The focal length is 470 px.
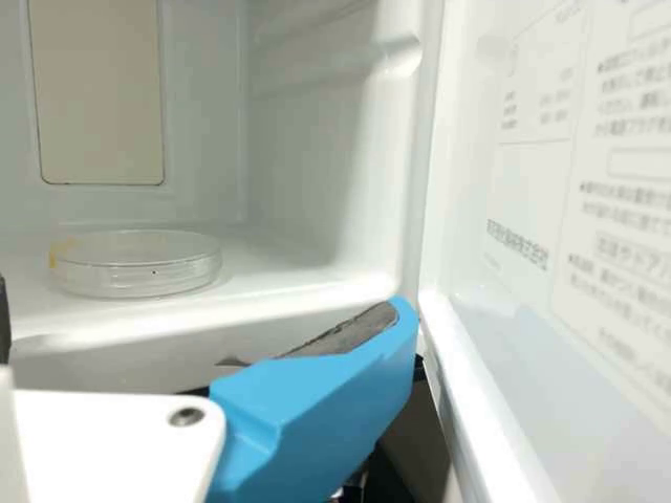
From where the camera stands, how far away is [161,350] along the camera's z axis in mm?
219

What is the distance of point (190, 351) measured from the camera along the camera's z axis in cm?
22.4

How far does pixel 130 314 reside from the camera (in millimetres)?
231

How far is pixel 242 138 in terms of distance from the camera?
1.550 ft

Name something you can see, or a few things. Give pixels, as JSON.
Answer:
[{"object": "petri dish", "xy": [136, 264]}]

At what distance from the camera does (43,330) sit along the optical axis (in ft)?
0.700

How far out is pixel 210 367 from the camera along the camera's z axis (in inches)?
9.00
